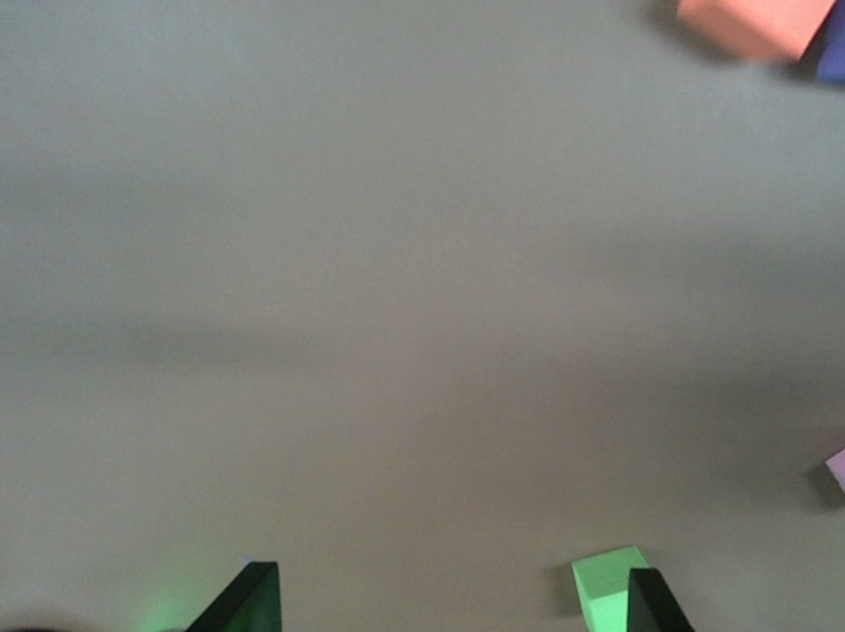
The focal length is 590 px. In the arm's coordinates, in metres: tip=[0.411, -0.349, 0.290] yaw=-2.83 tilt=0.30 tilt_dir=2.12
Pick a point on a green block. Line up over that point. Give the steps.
Green block: at (601, 576)
Where the gripper would land: (447, 311)
Offset right in the image ≈ 0.121 m
Offset up in the image ≈ -0.232 m
Image right, in the arm's axes = (cos(yaw), sin(yaw)) = (cos(-2.83), sin(-2.83)) = (-0.952, -0.307)
Image up, in the arm's axes = (-sin(yaw), cos(yaw)) = (0.307, -0.952)
Move = offset right · image right + offset up · image up = 0.121 · (-0.952, -0.307) + (-0.232) · (0.307, -0.952) = (-0.186, 0.184) m
Goal = tip + move = (0.411, -0.349) + (-0.186, 0.184) = (0.225, -0.165) m
Length of the move = √((-0.186)² + 0.184²) = 0.262 m
Lined up already (within 0.02 m)? 0.262 ≥ 0.02, so no
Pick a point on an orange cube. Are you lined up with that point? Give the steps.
Orange cube: at (754, 29)
Where the gripper would land: (447, 311)
Offset right in the image ≈ 0.178 m
Offset up in the image ≈ 0.173 m
Image right, in the arm's axes = (cos(yaw), sin(yaw)) = (cos(-2.83), sin(-2.83)) = (-0.952, -0.307)
Image up, in the arm's axes = (-sin(yaw), cos(yaw)) = (0.307, -0.952)
Move = offset right · image right + offset up · image up = 0.178 · (-0.952, -0.307) + 0.173 · (0.307, -0.952) = (-0.116, -0.219) m
Goal = tip + move = (0.411, -0.349) + (-0.116, -0.219) = (0.295, -0.568) m
Length of the move = √((-0.116)² + (-0.219)²) = 0.248 m
Lined up (within 0.02 m)? 0.248 ≥ 0.02, so no
